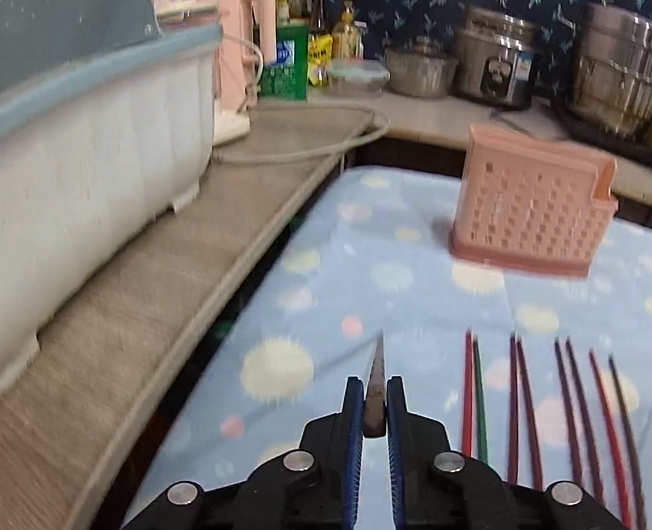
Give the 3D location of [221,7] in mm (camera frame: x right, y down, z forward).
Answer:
(-193, -441, 527)

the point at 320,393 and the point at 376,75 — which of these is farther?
the point at 376,75

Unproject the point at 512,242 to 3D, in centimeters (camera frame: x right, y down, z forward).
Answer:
(20.8, -2.8, 39.1)

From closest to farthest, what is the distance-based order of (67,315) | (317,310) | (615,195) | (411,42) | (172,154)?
(67,315) < (172,154) < (317,310) < (615,195) < (411,42)

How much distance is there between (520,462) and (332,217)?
359 mm

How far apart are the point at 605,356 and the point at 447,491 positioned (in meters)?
0.350

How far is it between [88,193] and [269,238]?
17.8 cm

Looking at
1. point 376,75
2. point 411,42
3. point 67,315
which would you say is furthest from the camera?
point 411,42

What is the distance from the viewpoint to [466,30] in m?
0.792

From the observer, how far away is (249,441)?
0.851 feet

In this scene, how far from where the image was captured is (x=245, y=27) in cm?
57.1

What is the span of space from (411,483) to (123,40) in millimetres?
516

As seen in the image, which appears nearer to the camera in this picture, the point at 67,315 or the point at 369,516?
the point at 369,516

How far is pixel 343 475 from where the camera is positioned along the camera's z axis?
2.74 inches

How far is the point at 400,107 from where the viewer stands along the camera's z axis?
800mm

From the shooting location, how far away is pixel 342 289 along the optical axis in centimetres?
38.6

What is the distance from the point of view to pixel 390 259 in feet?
1.387

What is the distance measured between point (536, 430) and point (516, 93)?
88.1cm

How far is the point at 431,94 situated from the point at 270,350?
0.799 metres

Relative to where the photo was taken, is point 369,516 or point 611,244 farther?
point 611,244

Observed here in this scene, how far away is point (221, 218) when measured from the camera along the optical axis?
37.7 cm

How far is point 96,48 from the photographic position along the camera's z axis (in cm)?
36.0

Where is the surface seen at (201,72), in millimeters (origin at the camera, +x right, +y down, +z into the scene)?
(-120, -179, 310)
